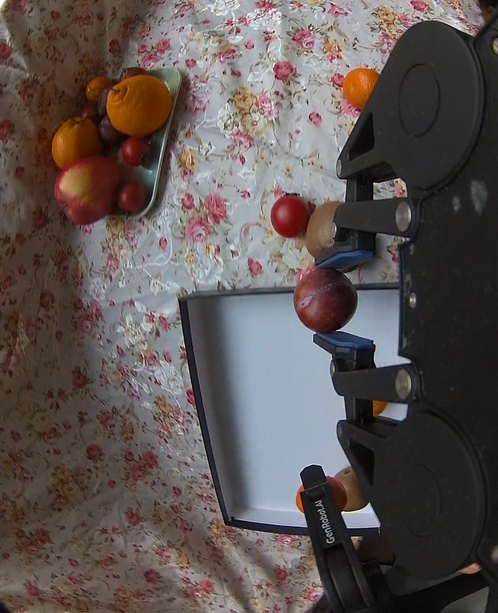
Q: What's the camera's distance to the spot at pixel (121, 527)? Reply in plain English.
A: The camera is 28.3 centimetres from the spot at pixel (121, 527).
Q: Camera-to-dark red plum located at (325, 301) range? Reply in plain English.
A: Roughly 11.7 centimetres.
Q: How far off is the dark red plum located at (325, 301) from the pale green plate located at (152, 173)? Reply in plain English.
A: Roughly 24.8 centimetres in a straight line.
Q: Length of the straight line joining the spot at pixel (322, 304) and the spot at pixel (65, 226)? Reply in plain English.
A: Roughly 35.6 centimetres in a straight line.
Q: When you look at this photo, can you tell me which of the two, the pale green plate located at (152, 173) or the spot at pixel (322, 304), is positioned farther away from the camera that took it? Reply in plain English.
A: the pale green plate located at (152, 173)
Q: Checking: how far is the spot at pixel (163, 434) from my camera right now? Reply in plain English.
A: Somewhere near 35.3 centimetres.
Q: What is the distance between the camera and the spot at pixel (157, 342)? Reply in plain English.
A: Maybe 31.6 centimetres.
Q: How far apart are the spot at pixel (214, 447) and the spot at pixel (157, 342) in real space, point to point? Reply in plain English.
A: They're about 13.7 centimetres apart.
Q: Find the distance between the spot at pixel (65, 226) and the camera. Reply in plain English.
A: About 31.5 centimetres from the camera.
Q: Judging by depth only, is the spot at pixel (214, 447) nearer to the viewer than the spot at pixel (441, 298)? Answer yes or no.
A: No
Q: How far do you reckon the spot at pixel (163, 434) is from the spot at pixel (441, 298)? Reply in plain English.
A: I'd say 39.5 centimetres.
